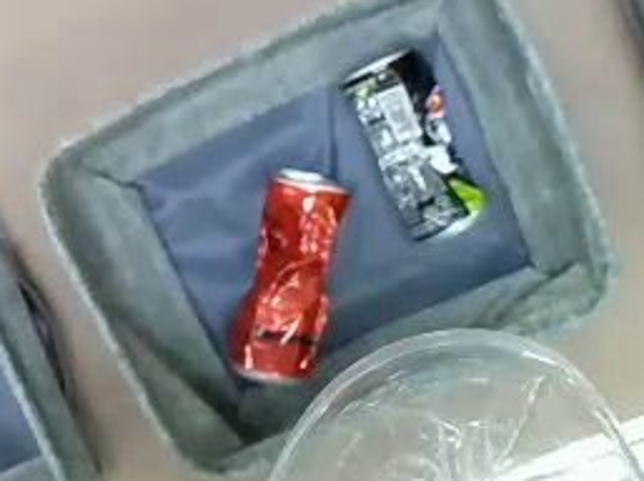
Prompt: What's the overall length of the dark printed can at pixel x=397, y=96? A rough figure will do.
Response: 11 cm

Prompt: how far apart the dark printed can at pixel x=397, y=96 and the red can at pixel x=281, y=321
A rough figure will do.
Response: 15 cm

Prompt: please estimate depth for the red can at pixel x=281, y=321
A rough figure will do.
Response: 54 cm

